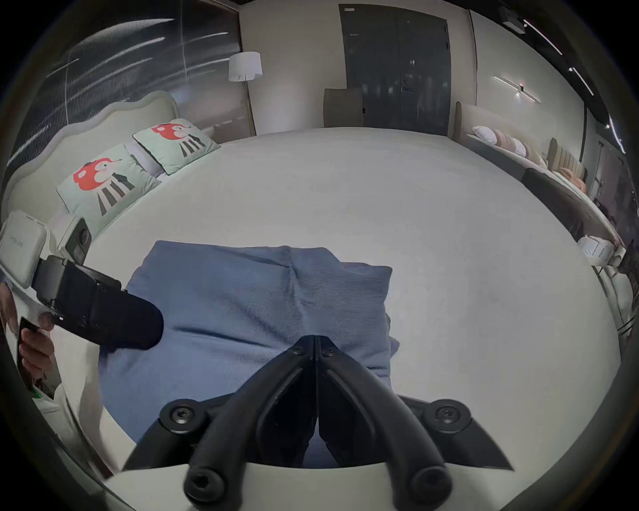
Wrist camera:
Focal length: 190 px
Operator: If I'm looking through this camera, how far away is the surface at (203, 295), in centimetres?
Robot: 15
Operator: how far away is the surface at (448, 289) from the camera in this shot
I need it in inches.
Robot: 6
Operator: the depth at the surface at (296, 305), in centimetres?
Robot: 14
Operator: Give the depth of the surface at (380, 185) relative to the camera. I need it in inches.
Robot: 12
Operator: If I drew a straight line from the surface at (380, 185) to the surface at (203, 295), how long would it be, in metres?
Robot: 0.31
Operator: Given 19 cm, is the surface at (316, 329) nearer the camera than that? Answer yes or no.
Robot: yes
